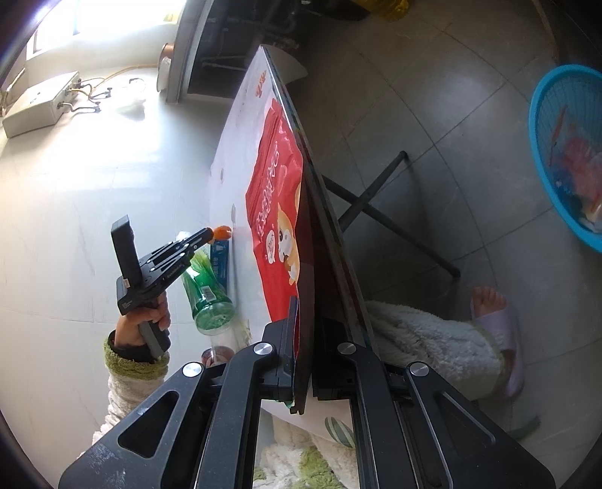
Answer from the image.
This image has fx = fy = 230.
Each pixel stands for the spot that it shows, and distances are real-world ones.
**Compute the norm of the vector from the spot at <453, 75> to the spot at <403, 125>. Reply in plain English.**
My estimate is 23.7 cm.

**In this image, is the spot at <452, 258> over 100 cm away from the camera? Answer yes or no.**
no

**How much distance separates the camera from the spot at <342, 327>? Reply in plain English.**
10.0 cm from the camera.

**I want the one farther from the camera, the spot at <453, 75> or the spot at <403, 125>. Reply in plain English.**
The spot at <403, 125> lies farther out.

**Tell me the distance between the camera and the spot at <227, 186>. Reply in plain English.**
The depth is 45.4 cm.

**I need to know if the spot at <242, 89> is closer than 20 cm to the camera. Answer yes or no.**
no

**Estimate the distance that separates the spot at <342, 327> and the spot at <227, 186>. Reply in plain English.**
roughly 43.2 cm

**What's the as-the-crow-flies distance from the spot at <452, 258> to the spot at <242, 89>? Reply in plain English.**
I get 62.7 cm.

